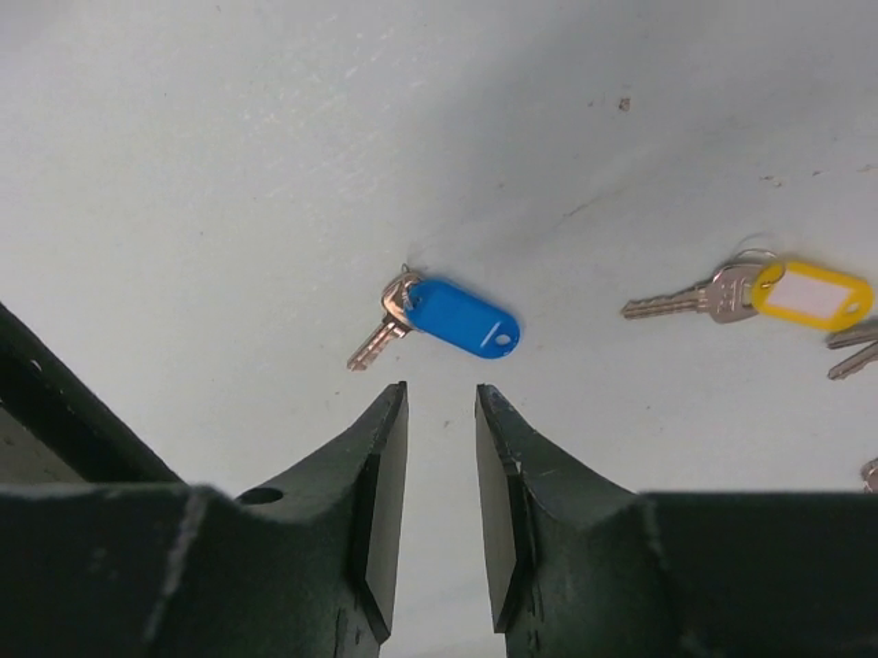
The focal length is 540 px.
With the yellow-tagged key at (793, 291) and the blue key at (443, 311) compared, the object at the smaller distance from the fingertips is the blue key.
The small silver key at (394, 298) sits, compared with the yellow-tagged key at (793, 291), to the left in the photo.
